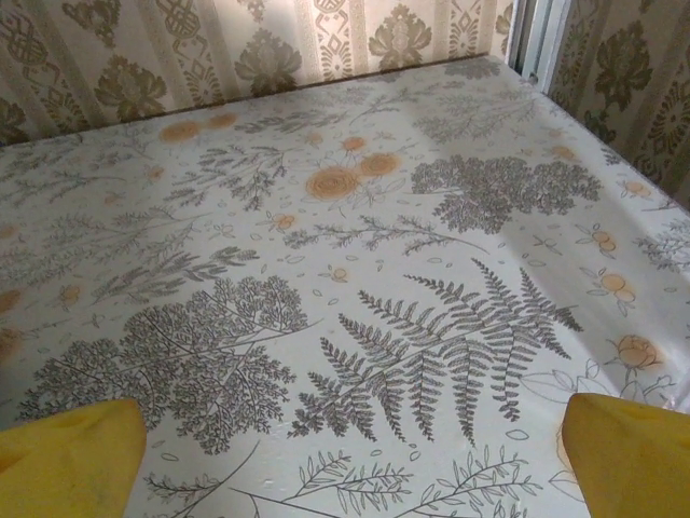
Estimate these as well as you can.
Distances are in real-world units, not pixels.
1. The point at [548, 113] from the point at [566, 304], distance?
21.1cm
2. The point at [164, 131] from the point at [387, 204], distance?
24.8cm
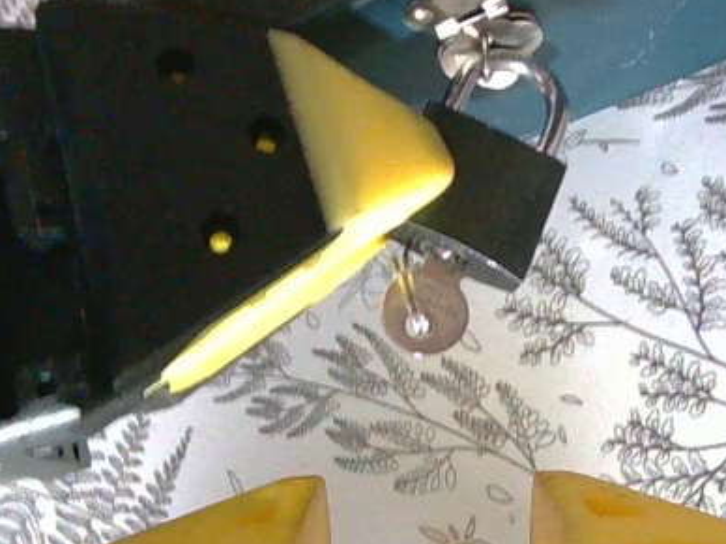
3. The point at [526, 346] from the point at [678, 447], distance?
4.1cm
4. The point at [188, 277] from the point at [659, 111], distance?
12.9cm
